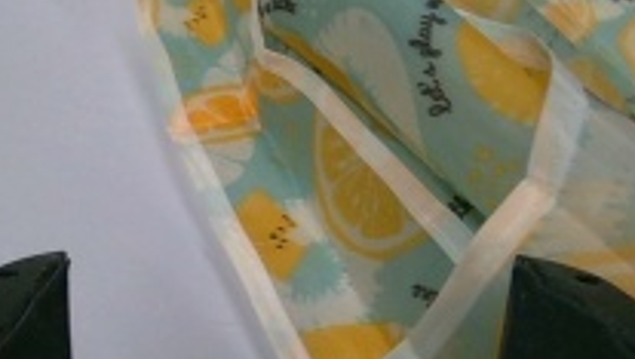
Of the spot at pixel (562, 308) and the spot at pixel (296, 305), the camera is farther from the spot at pixel (296, 305).
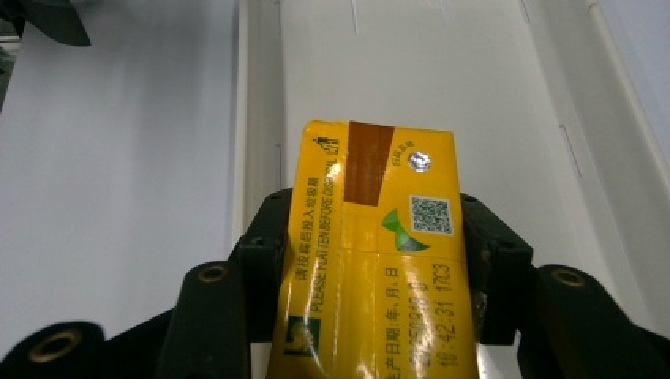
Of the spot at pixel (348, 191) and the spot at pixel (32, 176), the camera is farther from the spot at pixel (32, 176).
